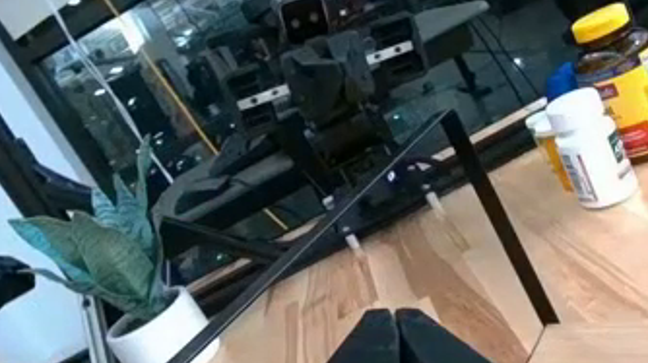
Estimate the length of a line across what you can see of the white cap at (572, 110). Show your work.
Physical span ≈ 4.2 cm
Edges: (549, 120), (599, 100)
Apparent span = sqrt((599 - 549)^2 + (120 - 100)^2) = 54 px
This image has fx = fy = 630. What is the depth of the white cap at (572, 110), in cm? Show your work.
Distance = focal length * physical span / apparent span = 630 * 4.2 / 54 = 49.0 cm
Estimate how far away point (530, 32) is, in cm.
346.0
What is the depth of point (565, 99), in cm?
52.6
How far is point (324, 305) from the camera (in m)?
0.638
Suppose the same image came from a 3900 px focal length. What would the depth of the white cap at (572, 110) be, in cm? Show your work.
Distance = focal length * physical span / apparent span = 3900 * 4.2 / 54 = 303.3 cm
